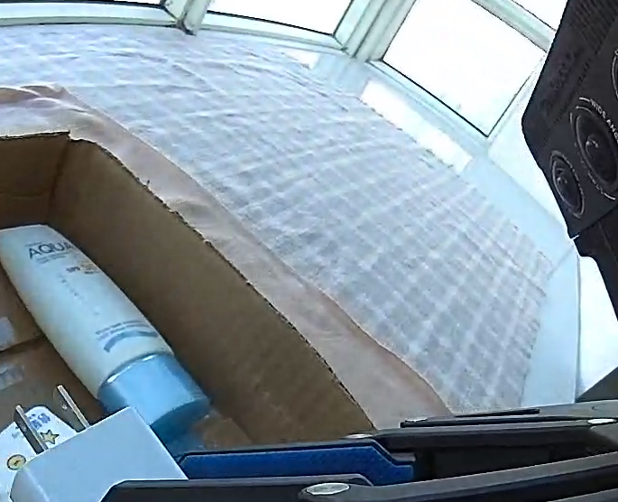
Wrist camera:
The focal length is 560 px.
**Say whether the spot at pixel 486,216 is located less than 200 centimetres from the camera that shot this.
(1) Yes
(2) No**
(1) Yes

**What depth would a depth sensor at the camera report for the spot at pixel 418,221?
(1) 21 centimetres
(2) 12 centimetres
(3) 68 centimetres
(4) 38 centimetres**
(3) 68 centimetres

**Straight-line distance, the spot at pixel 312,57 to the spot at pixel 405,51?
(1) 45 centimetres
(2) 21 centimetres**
(1) 45 centimetres

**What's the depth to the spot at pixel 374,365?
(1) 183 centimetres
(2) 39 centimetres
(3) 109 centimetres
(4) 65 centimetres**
(2) 39 centimetres

